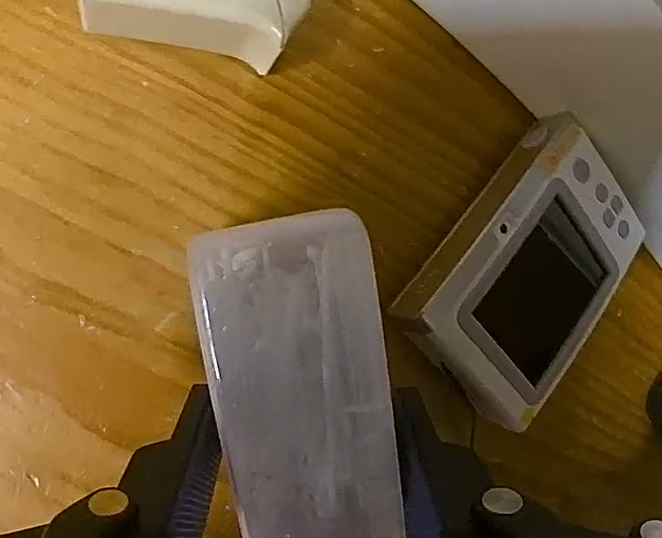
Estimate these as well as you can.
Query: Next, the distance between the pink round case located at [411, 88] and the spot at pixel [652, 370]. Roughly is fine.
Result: I can't answer that: there isn't a pink round case in the photo.
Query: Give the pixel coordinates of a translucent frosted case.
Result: [300, 413]
